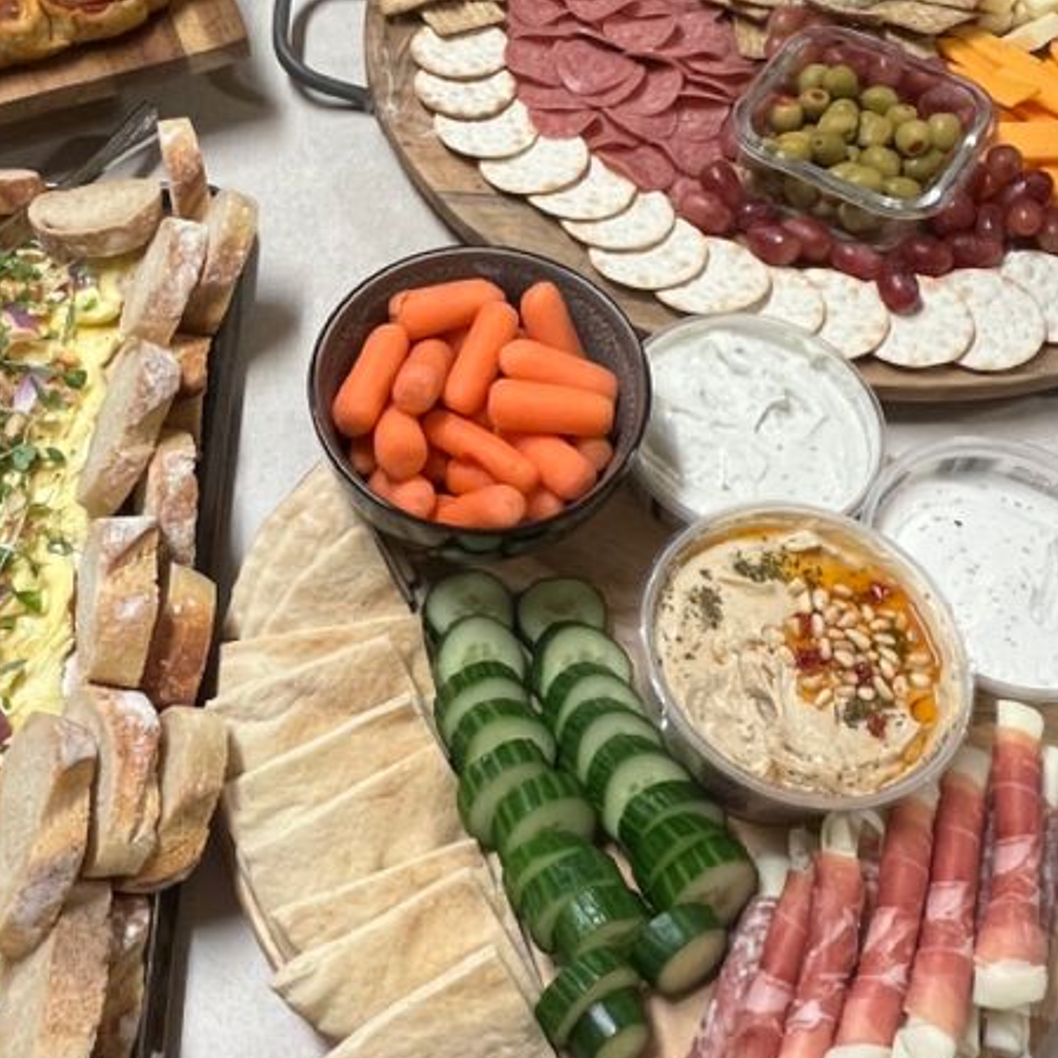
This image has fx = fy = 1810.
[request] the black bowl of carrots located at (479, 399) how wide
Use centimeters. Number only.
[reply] 13.2
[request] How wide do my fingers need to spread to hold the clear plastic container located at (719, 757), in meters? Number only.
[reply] 0.120
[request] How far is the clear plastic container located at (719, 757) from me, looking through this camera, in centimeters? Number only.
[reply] 63.3
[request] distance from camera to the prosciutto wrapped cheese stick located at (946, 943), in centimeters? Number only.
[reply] 60.8
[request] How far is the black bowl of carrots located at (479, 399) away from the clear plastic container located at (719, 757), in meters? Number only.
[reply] 0.165
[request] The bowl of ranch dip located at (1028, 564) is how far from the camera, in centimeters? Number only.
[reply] 71.2
